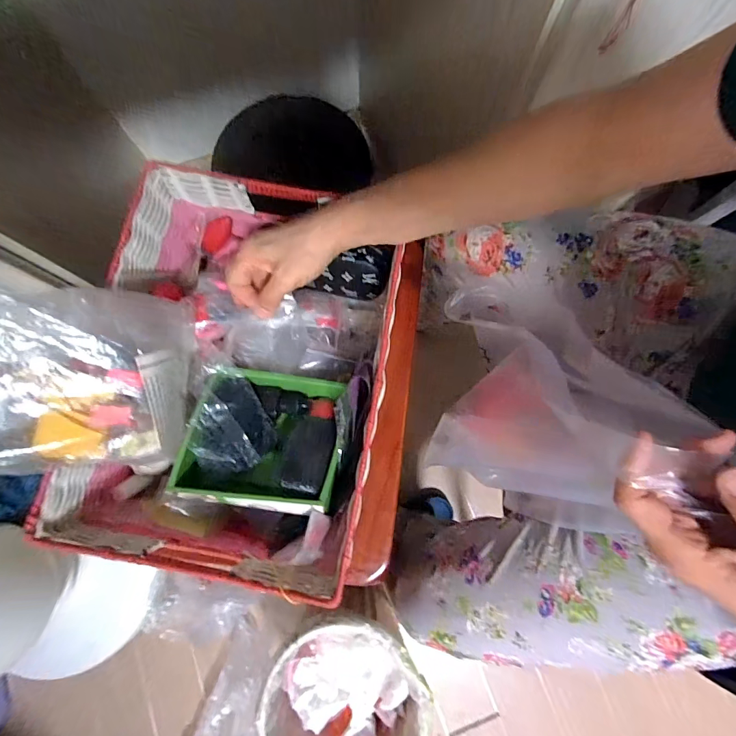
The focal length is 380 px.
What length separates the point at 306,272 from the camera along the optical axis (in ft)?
1.07

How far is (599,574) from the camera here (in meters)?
0.36

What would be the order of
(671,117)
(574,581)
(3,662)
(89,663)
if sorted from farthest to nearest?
(89,663)
(3,662)
(574,581)
(671,117)

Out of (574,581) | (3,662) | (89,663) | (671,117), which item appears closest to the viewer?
(671,117)

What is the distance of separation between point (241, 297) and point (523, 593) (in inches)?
15.08

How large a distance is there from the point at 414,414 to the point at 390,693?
0.53 m

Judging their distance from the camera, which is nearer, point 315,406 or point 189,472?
point 189,472

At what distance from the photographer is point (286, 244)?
31.9 cm

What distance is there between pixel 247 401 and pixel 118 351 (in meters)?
0.12

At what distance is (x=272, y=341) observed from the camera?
406 mm

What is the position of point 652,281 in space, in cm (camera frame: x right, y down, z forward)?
(29.6, -9.0, 39.9)

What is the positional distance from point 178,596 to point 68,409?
69.1 cm

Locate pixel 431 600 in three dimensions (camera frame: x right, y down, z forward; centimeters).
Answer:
(6.3, 23.2, 38.3)

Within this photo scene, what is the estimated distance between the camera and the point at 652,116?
243 millimetres

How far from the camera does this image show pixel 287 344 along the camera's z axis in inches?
16.15

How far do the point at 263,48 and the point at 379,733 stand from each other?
1.39 meters

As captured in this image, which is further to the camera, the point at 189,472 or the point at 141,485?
the point at 141,485

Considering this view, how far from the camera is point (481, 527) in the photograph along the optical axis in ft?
1.44

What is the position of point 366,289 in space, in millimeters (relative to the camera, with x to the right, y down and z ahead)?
(-2, -83, 405)

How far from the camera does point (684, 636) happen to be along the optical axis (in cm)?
34.2

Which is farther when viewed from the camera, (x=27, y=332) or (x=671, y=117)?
(x=27, y=332)

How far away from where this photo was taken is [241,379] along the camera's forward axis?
383 mm

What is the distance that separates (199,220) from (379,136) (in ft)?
2.51
